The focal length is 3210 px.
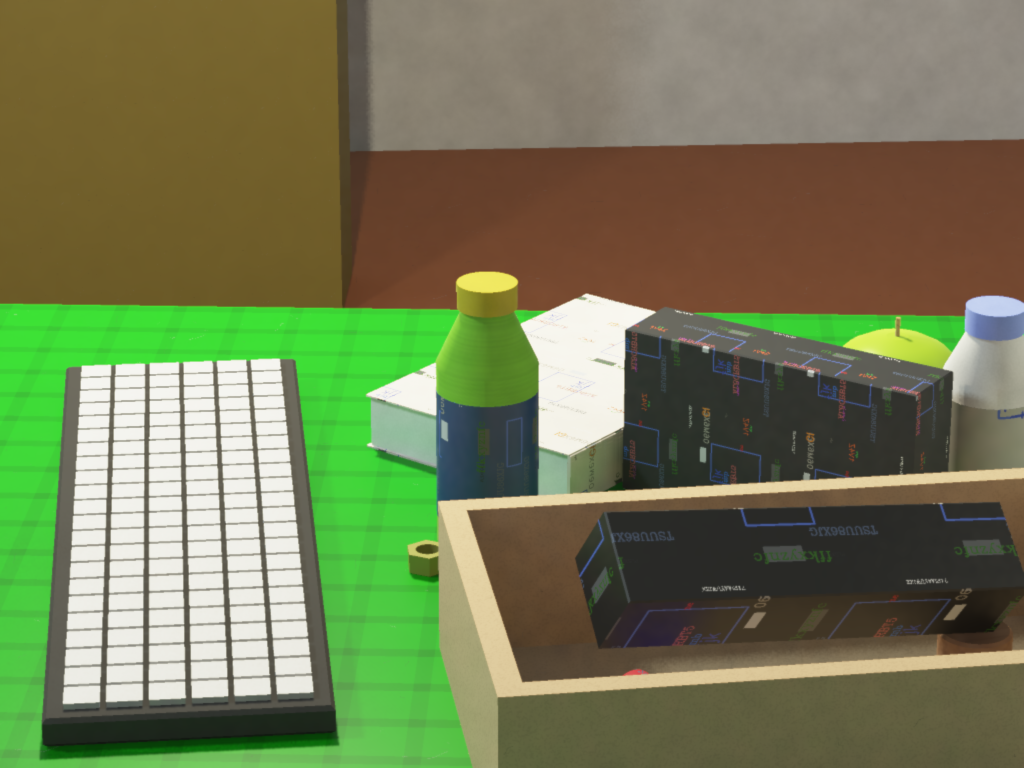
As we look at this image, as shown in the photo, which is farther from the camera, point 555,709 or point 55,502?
point 55,502

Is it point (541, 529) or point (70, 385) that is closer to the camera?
point (541, 529)

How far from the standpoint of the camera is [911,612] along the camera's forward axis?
4.663 feet

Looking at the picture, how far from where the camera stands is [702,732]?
1.326 metres

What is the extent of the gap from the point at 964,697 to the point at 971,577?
9.4 cm

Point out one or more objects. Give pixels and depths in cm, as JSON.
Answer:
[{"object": "box", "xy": [798, 573], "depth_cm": 139.1}, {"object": "keyboard", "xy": [185, 559], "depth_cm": 157.6}]

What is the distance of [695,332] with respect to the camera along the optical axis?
1.654 meters

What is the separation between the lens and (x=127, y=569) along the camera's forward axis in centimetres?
155.8

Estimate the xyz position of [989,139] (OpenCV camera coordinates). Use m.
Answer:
(0.649, -0.332, 4.370)

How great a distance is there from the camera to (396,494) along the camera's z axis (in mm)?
1686

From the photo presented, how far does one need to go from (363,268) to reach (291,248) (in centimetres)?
19.6

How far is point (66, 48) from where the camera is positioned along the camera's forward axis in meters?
3.623

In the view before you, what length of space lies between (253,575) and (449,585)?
13.2cm

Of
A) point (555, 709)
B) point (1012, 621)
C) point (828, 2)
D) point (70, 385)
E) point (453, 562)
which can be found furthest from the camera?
point (828, 2)

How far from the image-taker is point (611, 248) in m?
3.951

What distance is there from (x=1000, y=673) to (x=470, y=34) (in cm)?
300.3

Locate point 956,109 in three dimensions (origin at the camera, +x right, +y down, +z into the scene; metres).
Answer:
(0.602, -0.372, 4.351)

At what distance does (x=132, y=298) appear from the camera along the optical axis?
3731 mm
